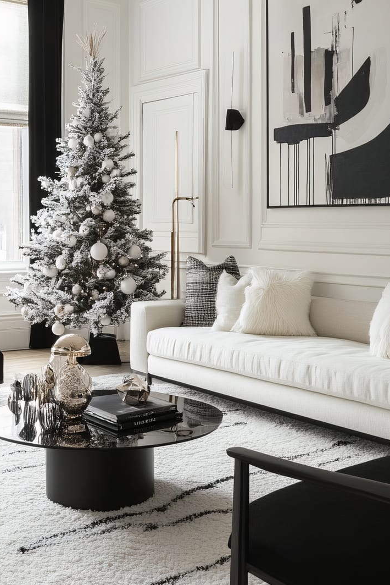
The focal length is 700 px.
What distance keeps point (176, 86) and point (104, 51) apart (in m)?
0.96

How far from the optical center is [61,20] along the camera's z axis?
619cm

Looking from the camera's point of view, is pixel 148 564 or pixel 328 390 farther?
pixel 328 390

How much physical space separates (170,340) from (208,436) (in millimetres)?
978

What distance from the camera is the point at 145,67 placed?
6.40 metres

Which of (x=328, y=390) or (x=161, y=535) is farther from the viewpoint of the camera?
(x=328, y=390)

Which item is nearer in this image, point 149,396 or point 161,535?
point 161,535

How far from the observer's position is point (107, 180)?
5346mm

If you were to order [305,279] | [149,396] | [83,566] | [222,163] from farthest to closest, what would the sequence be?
[222,163], [305,279], [149,396], [83,566]

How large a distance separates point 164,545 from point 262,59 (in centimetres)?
386

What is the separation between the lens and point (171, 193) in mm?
6167

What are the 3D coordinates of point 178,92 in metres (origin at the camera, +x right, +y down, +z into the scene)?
(-0.15, -1.75, 6.01)

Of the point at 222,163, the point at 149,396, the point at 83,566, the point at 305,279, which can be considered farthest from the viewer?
the point at 222,163

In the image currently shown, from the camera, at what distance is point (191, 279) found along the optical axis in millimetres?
5138

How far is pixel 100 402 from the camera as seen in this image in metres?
2.96

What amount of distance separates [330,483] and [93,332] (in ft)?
13.8

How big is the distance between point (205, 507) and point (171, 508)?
5.3 inches

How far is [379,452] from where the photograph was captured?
3523 mm

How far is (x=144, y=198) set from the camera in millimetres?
6513

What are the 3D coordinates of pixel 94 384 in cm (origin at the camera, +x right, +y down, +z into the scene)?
(-68, 61, 476)

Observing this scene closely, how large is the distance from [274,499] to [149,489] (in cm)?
116

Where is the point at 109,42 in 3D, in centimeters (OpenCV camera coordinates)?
(-82, -239, 653)

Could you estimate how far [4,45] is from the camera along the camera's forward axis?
607cm
